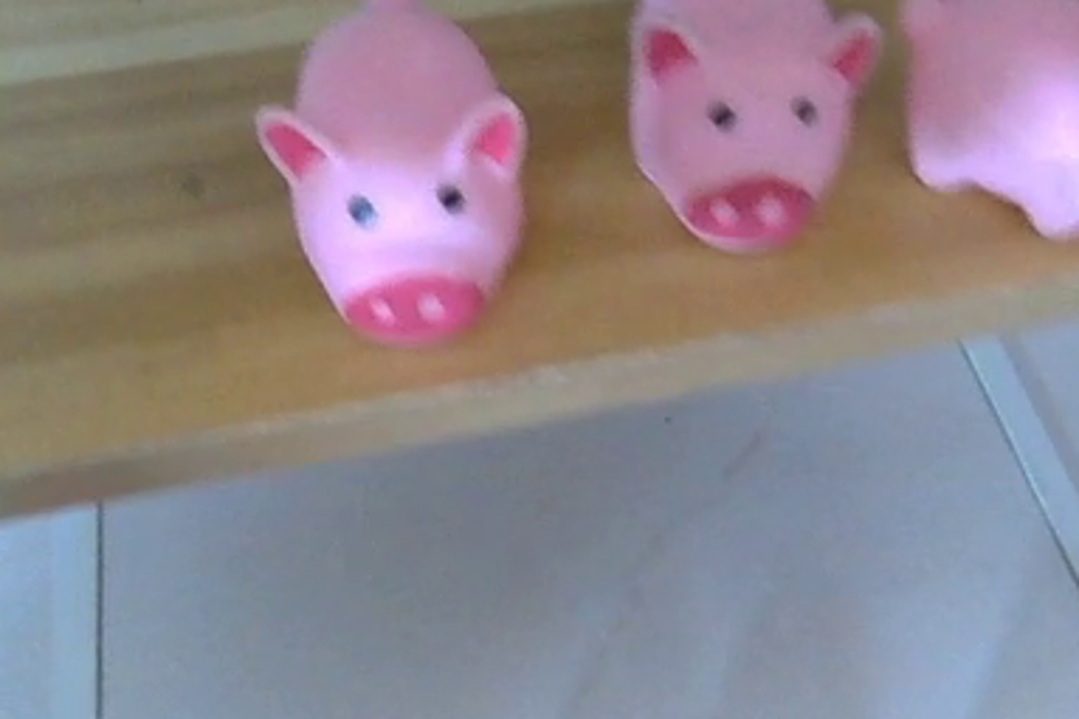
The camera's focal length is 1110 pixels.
The real-world width of the pink pig toy at (401, 145) is close to 3.2 cm.
The pink pig toy at (401, 145) lies at roughly 13.8 cm from the camera.
